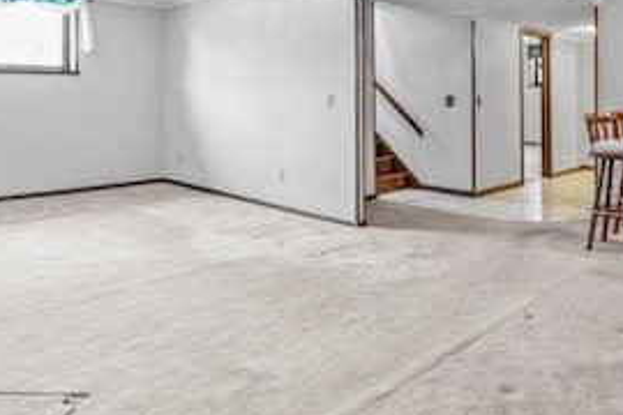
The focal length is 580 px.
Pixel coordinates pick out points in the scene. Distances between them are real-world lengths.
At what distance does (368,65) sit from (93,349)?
12.5 ft

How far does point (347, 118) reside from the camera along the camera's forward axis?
5354mm

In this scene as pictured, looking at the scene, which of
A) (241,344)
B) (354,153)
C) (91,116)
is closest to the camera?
(241,344)

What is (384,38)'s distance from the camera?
7.39 meters

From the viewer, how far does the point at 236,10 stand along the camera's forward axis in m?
6.55

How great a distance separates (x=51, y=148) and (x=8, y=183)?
600 mm

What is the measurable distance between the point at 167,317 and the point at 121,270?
1.01 m

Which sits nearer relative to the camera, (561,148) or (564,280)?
(564,280)

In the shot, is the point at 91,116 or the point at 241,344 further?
the point at 91,116

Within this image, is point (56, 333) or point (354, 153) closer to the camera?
point (56, 333)

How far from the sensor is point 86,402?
243 centimetres

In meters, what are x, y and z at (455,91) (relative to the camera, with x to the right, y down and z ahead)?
(1.75, -1.43, 6.70)

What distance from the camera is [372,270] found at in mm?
3990

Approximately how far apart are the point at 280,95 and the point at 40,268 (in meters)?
2.91

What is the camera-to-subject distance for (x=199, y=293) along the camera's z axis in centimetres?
361

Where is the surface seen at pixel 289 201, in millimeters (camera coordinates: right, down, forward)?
(-199, -116, 6155)

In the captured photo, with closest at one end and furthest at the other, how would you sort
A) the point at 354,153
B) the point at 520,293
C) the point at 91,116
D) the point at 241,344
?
the point at 241,344, the point at 520,293, the point at 354,153, the point at 91,116

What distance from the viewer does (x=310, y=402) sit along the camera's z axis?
234cm

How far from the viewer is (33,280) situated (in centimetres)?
399

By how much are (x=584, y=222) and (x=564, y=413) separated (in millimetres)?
3506

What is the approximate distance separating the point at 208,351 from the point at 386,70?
5436mm

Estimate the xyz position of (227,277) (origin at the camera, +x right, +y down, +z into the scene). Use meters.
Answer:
(-0.52, 0.41, 3.93)

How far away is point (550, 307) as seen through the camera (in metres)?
3.19
